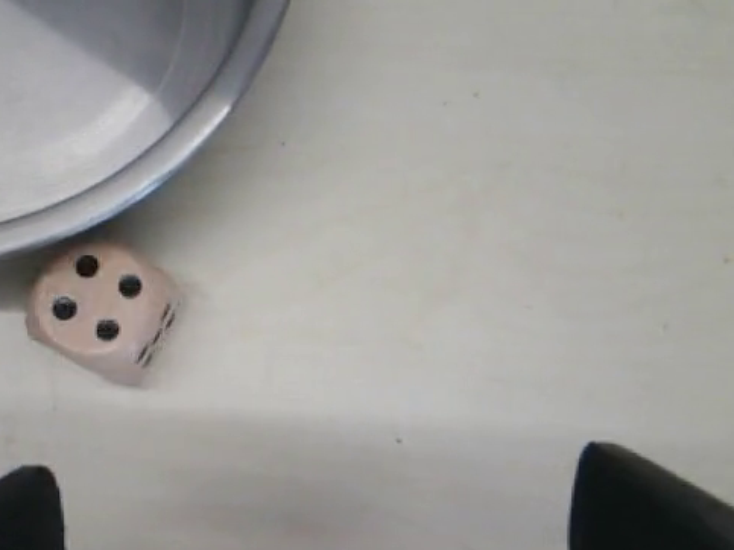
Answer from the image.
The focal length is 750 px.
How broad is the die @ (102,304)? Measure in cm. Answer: It measures about 3.4 centimeters.
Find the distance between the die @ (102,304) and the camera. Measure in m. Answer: About 0.185 meters from the camera.
